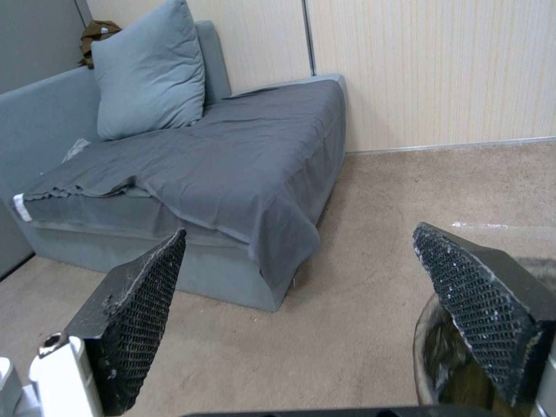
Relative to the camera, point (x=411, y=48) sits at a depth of 104.3 cm.
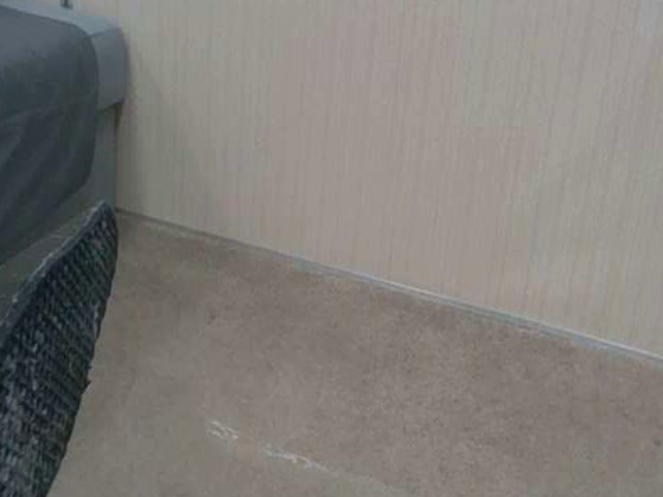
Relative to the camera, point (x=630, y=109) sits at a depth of 102.4 cm.
